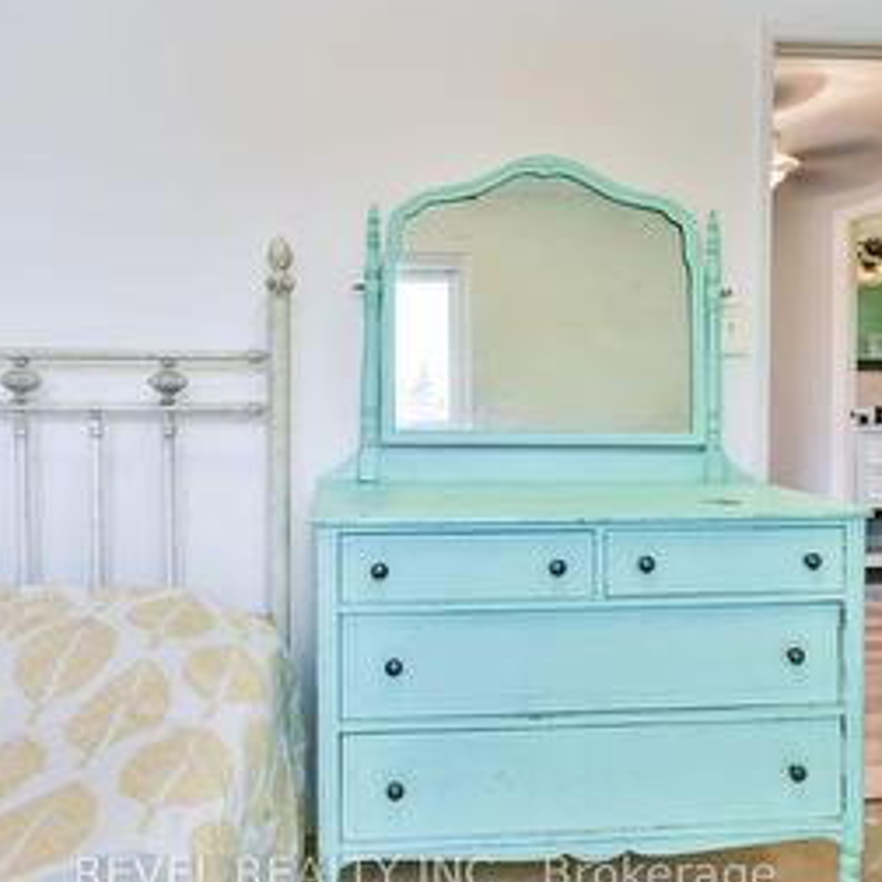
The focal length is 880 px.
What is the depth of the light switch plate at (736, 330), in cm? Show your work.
Edge pixels: (734, 296), (733, 358)
Actual span: about 15.3 cm
Span in the image = sqrt((734 - 733)^2 + (358 - 296)^2) = 62 px
Distance = focal length * actual span / span in the image = 880 * 15.3 / 62 = 217.2 cm
